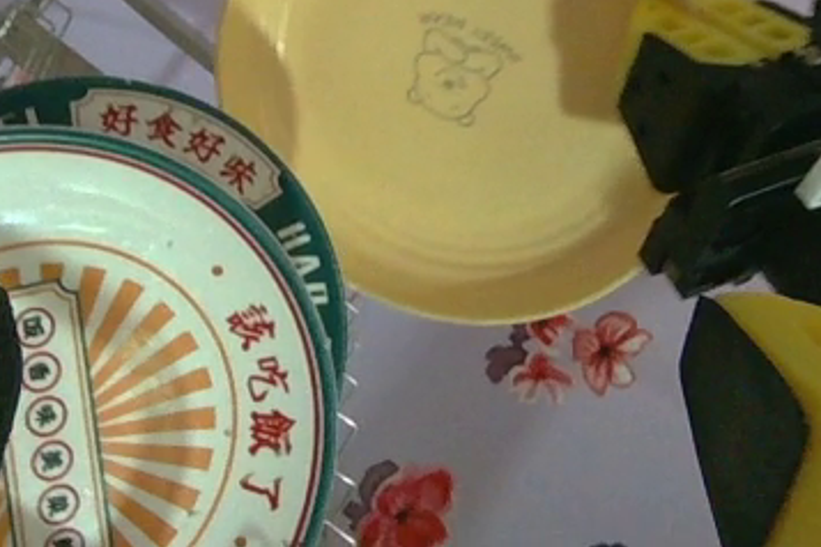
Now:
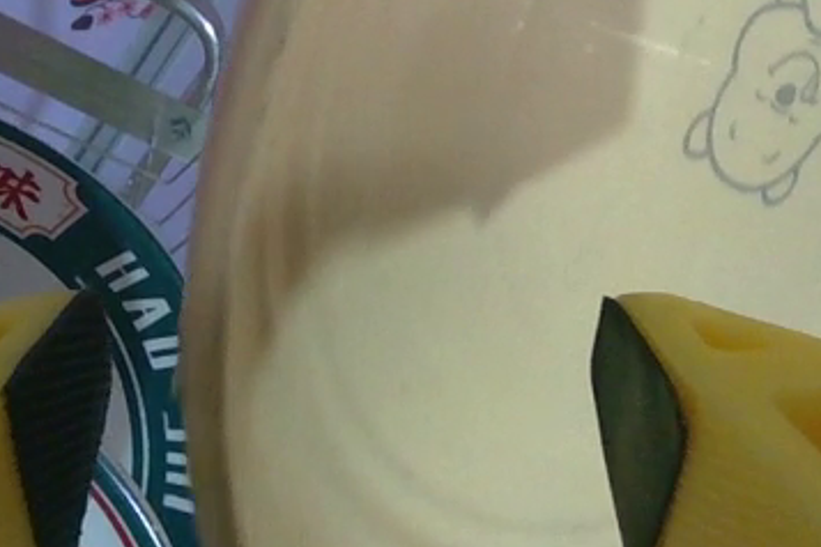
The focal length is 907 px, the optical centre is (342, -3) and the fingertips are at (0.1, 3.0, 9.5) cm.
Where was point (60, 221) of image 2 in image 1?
[262, 198]
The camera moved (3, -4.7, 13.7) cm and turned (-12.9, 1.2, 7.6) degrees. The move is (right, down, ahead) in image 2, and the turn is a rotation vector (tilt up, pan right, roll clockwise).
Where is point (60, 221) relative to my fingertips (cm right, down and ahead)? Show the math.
Same point in image 1: (262, 198)
Lens distortion: small
With the camera's turn undone = (262, 198) rotated by (12.9, -1.2, -7.6) degrees = (258, 1)
Shift in y = 1 - 221 = -220 px
Pixels from centre = 1 - (-3) = 4 px
Depth = (focal length × move down - pixels from centre × move ahead) / shift = (907 × (-4.7) - 4 × 13.7) / (-220) = (-4262.9 - 54.8) / (-220) = -4317.7 / (-220) = 19.6 cm
Right of the camera = (x - centre x) × depth / focal length = (60 - 342) × 19.6 / 907 = -6.1 cm
Down from the camera = (y - centre y) × depth / focal length = (221 - (-3)) × 19.6 / 907 = 4.8 cm
From the fingertips = (right, down, depth) - fingertips = (-6.1, 4.8, 19.6) - (0.1, 3.0, 9.5) = (-6.2, 1.8, 10.1) cm
Between the fingers? no
